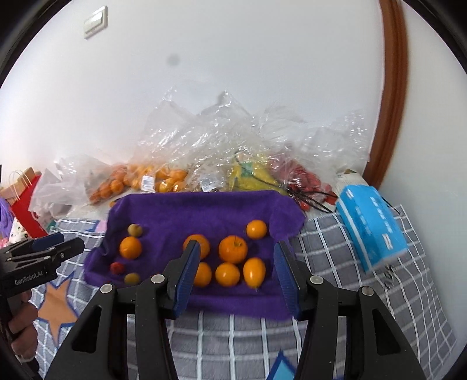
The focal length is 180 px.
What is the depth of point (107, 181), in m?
0.404
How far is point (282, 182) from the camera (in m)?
0.350
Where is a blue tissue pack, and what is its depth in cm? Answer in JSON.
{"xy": [378, 239], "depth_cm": 20.7}
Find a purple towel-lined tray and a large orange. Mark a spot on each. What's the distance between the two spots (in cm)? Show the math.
Purple towel-lined tray: pixel (167, 218), depth ≈ 34.4 cm
Large orange: pixel (232, 248), depth ≈ 25.0 cm
Offset across the image ≈ 13.7 cm
Depth offset = 34.4 - 25.0 = 9.4 cm
Straight-line distance = sqrt(offset across the image^2 + depth offset^2) = sqrt(13.7^2 + 9.4^2) = 16.6 cm
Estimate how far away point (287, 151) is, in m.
0.366
